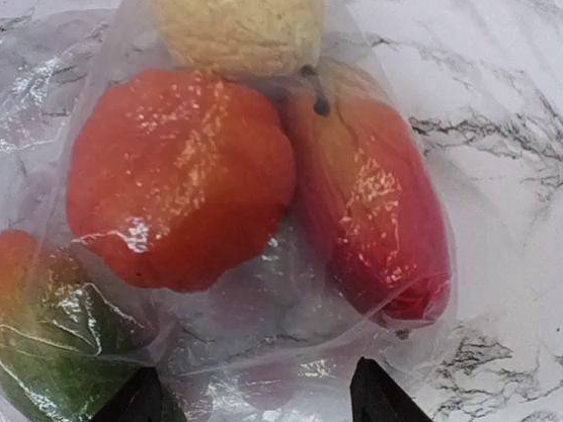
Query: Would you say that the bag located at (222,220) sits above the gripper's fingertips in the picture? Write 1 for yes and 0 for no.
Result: 1
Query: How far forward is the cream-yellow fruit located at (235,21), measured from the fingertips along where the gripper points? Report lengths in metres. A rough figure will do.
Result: 0.05 m
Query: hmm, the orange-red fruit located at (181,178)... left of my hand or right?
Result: left
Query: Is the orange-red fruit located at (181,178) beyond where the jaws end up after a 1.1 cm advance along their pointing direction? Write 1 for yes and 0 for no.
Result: 1
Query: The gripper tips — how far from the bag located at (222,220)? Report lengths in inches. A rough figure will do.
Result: 2 in
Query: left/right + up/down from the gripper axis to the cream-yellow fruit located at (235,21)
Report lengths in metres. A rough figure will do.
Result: 0.01 m to the left, then 0.10 m up
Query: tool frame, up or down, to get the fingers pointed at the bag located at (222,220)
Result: up
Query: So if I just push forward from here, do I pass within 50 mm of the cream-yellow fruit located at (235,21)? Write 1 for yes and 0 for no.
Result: 0
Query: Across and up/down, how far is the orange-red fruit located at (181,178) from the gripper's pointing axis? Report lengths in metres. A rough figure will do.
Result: 0.02 m to the left, then 0.05 m up
